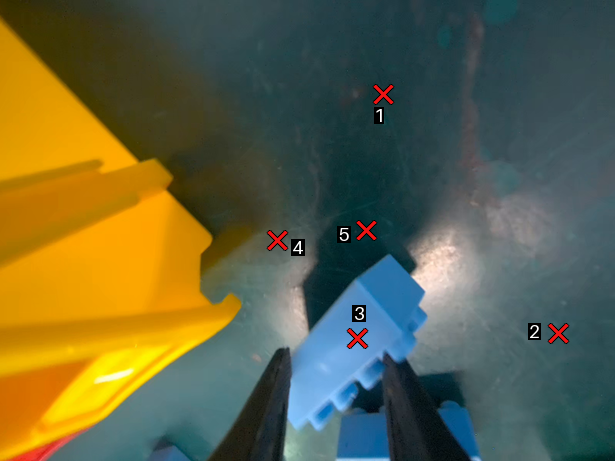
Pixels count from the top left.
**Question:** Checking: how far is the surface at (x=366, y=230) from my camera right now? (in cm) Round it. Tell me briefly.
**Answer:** 10 cm.

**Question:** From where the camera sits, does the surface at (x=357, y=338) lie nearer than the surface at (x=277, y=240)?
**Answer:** Yes.

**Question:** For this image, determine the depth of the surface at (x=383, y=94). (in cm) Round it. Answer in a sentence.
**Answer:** It's roughly 8 cm from the lens.

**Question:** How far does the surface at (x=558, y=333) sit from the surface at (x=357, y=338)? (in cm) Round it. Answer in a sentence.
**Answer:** It's about 8 cm.

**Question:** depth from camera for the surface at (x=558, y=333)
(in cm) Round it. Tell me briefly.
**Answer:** About 10 cm from the camera.

